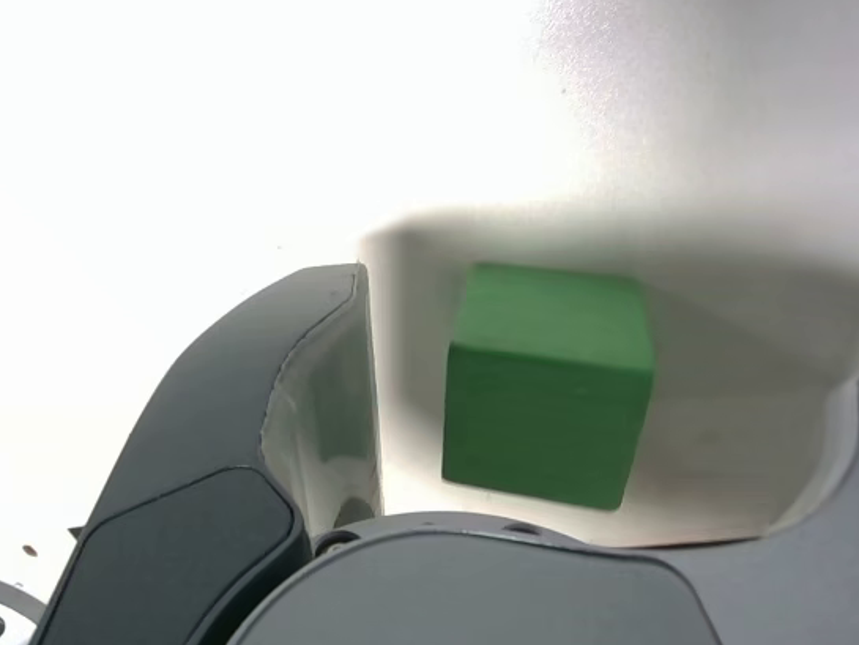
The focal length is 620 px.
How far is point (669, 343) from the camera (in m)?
0.15
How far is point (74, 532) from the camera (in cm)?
28.8
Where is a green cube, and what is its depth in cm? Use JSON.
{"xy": [547, 384], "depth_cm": 12.4}
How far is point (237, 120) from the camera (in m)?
0.16
